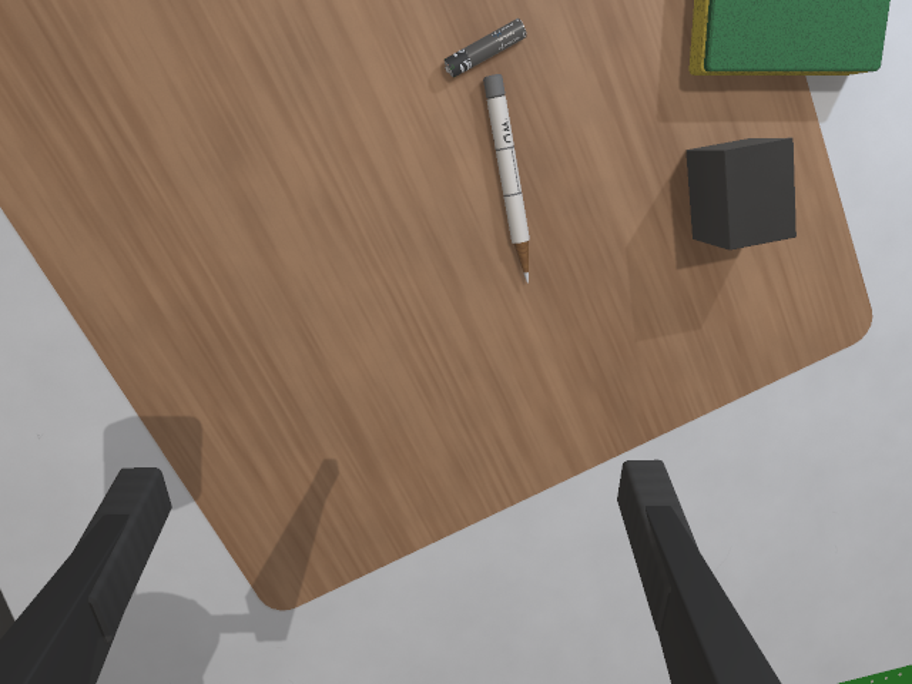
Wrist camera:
Hey, is the surface at (733, 22) within 14 centimeters of your fingertips right now?
=> no
Hey, is the block at (743, 193) within 20 centimeters of your fingertips right now?
=> no
Hey, is the pen within 50 centimeters of your fingertips right now?
=> yes
Hey, is the sponge at (787, 37) within 77 centimeters of your fingertips right now?
=> yes
